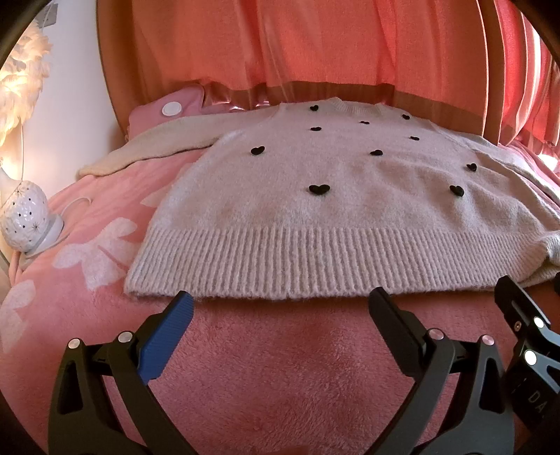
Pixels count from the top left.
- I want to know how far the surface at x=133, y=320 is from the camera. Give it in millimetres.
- 122 millimeters.
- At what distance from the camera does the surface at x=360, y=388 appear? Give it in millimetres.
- 85 millimeters.
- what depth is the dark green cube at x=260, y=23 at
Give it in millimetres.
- I don't see any dark green cube in this image.
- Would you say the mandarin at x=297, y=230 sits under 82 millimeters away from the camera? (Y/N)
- I can't find the mandarin in this picture.
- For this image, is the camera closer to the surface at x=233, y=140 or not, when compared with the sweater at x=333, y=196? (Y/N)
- N.
